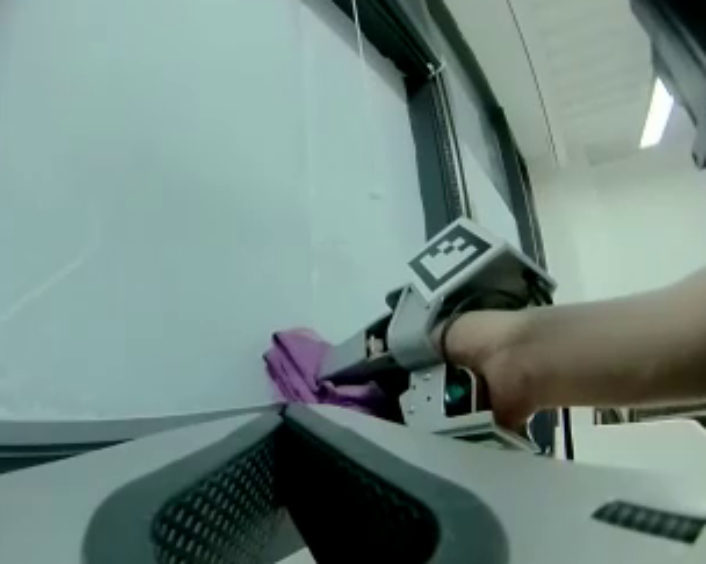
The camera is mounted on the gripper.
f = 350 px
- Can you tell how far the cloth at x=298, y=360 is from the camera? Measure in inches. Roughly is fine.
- 13 inches
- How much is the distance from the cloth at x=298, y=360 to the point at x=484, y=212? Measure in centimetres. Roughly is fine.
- 115 centimetres
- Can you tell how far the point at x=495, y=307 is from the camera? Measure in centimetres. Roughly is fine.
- 24 centimetres
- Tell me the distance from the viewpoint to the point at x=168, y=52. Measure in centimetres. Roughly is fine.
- 28 centimetres
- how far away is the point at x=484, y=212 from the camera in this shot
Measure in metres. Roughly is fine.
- 1.29 metres
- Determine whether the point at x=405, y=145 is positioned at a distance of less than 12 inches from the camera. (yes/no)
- No
